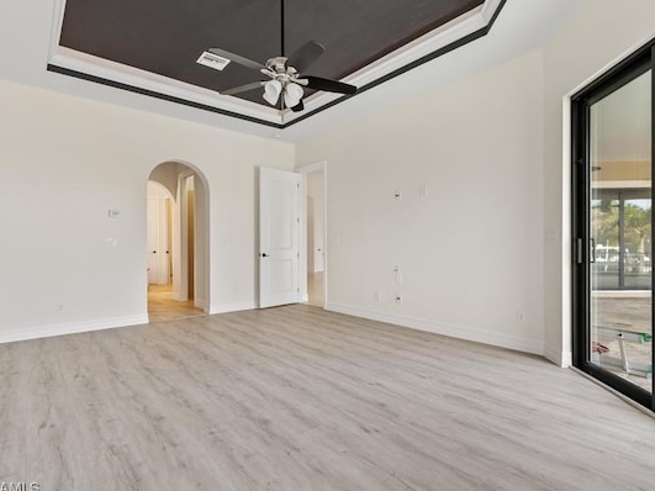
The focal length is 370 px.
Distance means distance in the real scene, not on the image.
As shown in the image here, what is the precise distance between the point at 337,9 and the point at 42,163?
401 cm

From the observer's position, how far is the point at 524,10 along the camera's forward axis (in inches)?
114

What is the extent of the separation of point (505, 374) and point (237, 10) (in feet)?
12.9

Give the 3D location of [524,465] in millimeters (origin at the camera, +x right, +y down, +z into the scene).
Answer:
(1015, 1127, 1855)

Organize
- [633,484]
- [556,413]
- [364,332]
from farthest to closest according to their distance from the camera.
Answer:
[364,332], [556,413], [633,484]

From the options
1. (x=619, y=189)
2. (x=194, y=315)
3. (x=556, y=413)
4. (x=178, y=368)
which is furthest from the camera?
(x=194, y=315)

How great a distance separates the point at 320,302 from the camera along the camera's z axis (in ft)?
22.9

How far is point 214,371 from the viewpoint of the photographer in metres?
3.37

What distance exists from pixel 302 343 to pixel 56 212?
3.51 meters

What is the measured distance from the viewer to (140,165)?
542 cm

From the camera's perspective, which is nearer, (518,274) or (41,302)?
(518,274)

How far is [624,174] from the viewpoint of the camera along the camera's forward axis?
2.82m

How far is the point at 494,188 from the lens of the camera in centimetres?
397

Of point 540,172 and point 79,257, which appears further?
point 79,257

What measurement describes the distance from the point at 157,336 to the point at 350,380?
9.18ft

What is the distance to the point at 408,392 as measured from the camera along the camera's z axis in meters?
2.80

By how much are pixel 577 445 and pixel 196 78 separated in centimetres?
518

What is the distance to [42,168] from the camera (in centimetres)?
473

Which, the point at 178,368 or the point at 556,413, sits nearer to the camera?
the point at 556,413

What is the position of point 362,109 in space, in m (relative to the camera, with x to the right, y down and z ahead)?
(0.51, -1.96, 5.27)

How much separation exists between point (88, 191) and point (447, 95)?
4.77 metres

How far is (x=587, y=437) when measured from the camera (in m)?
2.09

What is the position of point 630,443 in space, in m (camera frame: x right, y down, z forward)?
(1.72, 1.12, 2.01)
